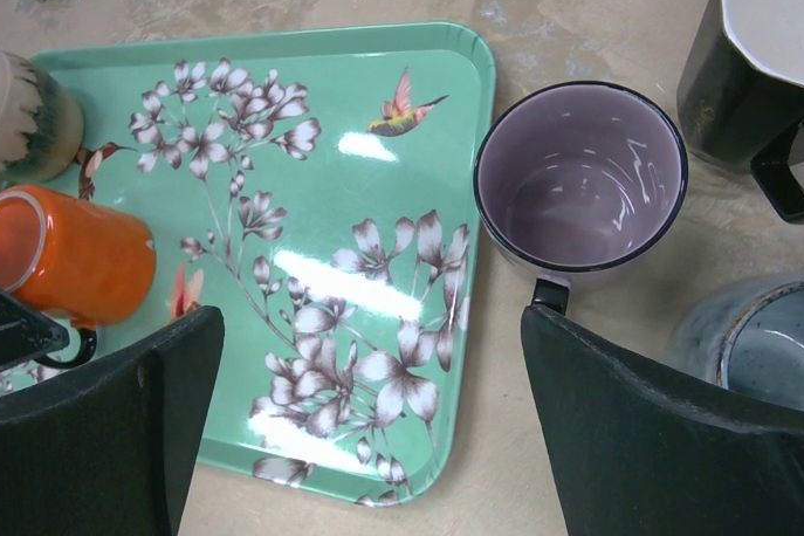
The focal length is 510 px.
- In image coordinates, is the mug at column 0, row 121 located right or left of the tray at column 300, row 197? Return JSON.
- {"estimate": "left"}
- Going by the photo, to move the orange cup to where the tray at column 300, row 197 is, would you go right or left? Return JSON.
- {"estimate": "right"}
